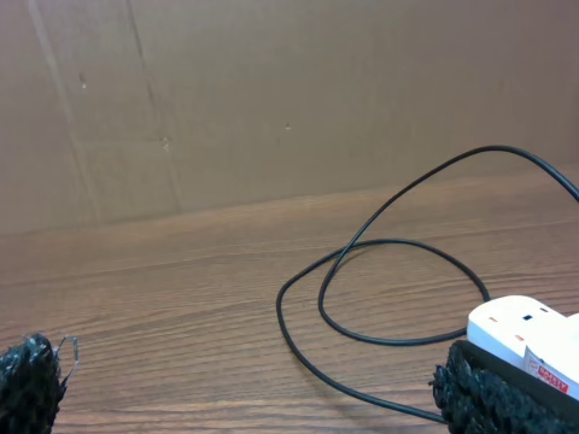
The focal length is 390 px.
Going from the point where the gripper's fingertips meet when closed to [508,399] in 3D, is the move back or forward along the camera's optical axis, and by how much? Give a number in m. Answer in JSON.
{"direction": "back", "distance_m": 0.018}

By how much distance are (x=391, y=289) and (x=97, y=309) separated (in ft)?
1.075

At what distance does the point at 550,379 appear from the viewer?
0.831 feet

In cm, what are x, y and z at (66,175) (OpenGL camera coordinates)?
(-36.6, 6.8, -61.1)

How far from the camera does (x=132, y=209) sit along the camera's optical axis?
25.19 inches

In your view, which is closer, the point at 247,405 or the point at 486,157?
the point at 247,405

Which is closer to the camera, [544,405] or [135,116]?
[544,405]

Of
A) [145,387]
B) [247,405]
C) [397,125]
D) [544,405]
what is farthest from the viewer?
[397,125]

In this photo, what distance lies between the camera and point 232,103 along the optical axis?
578 millimetres

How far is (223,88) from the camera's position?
568mm

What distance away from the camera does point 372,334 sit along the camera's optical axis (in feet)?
1.169

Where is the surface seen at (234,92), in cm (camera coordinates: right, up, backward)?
(-8.2, 18.4, -57.2)

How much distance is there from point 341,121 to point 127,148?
13.24 inches

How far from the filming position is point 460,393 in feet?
0.304

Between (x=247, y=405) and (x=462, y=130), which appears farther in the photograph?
(x=462, y=130)

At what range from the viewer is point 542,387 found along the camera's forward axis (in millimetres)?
73

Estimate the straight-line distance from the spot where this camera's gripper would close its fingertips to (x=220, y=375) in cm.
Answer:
26.1

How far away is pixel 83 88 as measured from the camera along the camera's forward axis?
56.0 centimetres

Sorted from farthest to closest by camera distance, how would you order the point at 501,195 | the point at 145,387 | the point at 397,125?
the point at 397,125 → the point at 501,195 → the point at 145,387

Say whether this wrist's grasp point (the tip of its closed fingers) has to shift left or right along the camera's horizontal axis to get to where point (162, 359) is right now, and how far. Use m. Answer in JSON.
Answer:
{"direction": "left", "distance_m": 0.110}

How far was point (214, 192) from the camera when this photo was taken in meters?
0.633

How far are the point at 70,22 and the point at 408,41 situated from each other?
1.556ft

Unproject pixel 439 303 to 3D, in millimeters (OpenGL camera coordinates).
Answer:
(141, -82, -383)

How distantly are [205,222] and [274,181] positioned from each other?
12.8 centimetres

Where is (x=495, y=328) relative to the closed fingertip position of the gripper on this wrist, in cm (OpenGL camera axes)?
(16.4, -5.1, -21.6)

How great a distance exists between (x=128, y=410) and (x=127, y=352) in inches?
2.74

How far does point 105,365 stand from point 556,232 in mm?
504
